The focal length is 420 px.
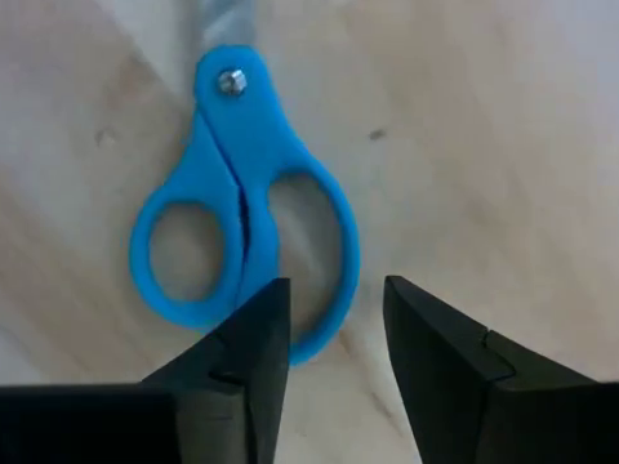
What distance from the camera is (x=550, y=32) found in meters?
0.110

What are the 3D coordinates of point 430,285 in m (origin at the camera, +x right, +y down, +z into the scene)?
(0.033, 0.015, 0.117)

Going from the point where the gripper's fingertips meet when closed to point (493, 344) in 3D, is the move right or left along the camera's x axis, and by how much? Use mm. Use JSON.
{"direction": "right", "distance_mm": 21}

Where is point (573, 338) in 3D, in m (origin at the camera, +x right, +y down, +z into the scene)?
(0.077, 0.031, 0.123)

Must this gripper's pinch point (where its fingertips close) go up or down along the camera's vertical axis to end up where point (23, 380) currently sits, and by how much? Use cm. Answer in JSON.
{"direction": "down", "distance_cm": 2.3}

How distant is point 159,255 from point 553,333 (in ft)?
0.373

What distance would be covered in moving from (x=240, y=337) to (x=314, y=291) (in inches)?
1.70

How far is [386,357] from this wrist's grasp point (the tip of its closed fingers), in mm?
24

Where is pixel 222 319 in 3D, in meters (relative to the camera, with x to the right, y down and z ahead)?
(-0.023, 0.023, 0.110)

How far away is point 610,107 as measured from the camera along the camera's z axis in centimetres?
11.3

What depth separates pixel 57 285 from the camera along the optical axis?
110 mm

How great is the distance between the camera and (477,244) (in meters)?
0.116

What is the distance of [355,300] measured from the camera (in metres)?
0.116

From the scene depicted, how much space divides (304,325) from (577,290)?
79mm

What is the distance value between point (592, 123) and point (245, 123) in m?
0.093

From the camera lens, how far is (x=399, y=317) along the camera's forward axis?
9.3cm

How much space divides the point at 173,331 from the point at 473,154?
0.094m

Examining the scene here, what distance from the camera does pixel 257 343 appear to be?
0.071 metres

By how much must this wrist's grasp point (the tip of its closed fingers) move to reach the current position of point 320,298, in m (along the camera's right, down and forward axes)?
(-0.007, 0.000, 0.005)

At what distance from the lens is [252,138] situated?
0.101 m

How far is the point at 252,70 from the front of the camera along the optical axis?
9.9 centimetres
